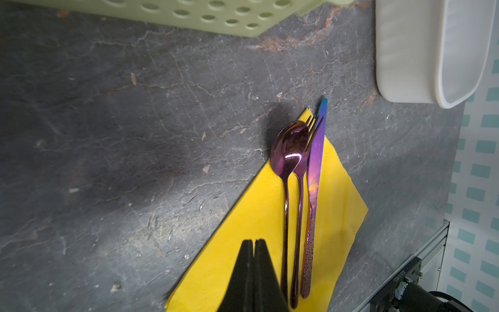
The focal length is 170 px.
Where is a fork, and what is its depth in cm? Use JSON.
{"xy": [304, 167], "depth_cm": 18.2}
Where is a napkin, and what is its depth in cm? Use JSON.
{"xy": [253, 221], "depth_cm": 16.5}
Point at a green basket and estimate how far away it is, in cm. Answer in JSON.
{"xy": [240, 17], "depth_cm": 10.1}
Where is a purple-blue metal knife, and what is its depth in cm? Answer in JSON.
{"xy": [317, 144], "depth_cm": 18.9}
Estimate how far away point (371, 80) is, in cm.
22.5
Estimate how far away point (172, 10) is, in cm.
9.1
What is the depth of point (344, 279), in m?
0.268
